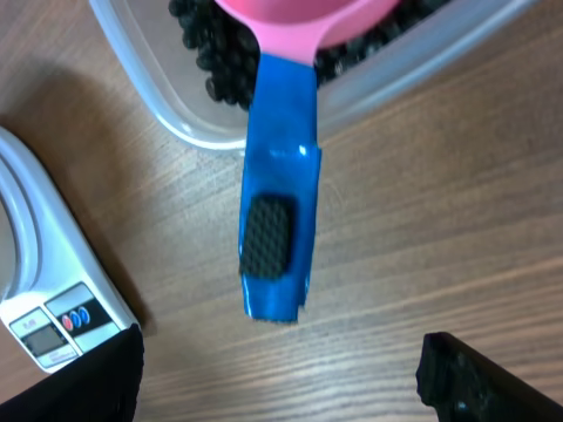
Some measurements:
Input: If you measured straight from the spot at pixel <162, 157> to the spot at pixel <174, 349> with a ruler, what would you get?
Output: 15.3 cm
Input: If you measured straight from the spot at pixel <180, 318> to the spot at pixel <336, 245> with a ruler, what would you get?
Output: 14.2 cm
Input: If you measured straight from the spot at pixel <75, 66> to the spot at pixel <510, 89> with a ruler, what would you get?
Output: 25.7 cm
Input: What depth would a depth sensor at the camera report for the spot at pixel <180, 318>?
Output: 28.4 cm
